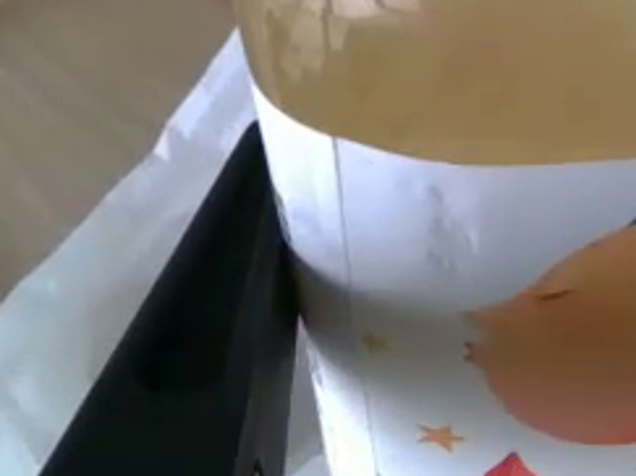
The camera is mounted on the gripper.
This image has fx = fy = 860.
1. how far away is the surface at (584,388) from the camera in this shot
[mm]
97 mm
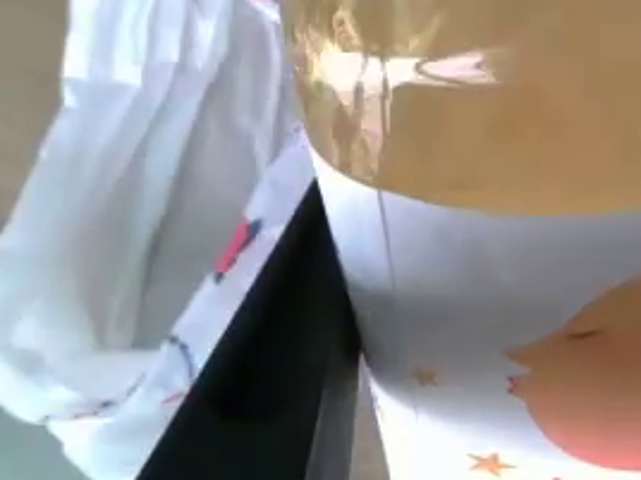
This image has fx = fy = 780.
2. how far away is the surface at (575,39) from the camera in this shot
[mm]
66 mm
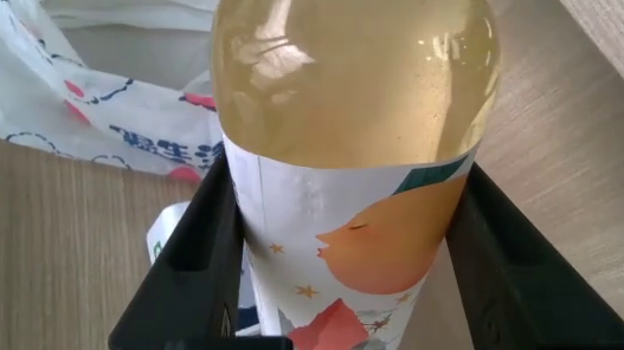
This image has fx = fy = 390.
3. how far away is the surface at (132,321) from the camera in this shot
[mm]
71 mm
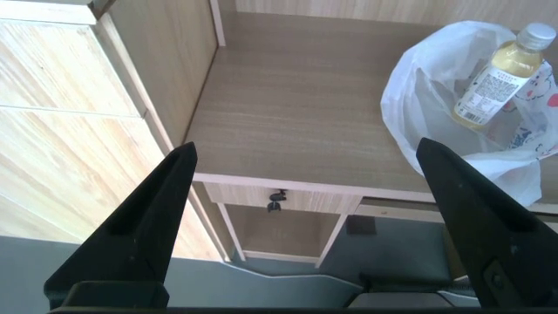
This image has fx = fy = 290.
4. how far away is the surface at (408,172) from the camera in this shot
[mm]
460 mm
